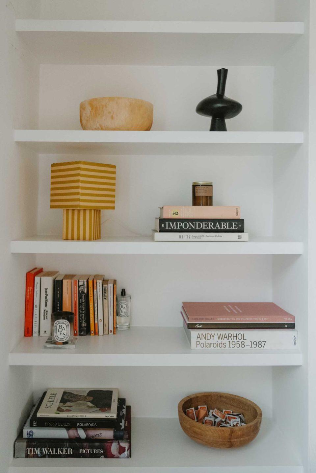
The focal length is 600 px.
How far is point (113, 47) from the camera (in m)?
2.002
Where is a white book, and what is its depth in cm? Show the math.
Position in the image: (242, 339)
Opposite edges: (188, 339), (297, 339)
Apparent size = 297 - 188 = 109 px
Real size ≈ 34.7 cm
Distance from the camera = focal length * real size / apparent size = 600 * 34.7 / 109 = 191.0 cm
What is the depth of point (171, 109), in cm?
216.5
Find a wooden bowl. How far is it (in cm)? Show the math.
Position in the image: (220, 432)
Opposite edges: (178, 414), (260, 424)
Apparent size = sqrt((260 - 178)^2 + (424 - 414)^2) = 83 px
Real size ≈ 26.0 cm
Distance from the camera = focal length * real size / apparent size = 600 * 26.0 / 83 = 188.0 cm
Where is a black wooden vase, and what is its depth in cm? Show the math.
Position in the image: (219, 105)
Opposite edges: (216, 131), (223, 68)
Apparent size = sqrt((223 - 216)^2 + (131 - 68)^2) = 63 px
Real size ≈ 20.4 cm
Distance from the camera = focal length * real size / apparent size = 600 * 20.4 / 63 = 194.3 cm
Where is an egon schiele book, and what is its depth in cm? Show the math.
Position in the image: (79, 403)
Opposite edges: (40, 405), (116, 402)
Apparent size = sqrt((116 - 40)^2 + (405 - 402)^2) = 76 px
Real size ≈ 25.3 cm
Distance from the camera = focal length * real size / apparent size = 600 * 25.3 / 76 = 199.7 cm
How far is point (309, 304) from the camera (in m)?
1.851
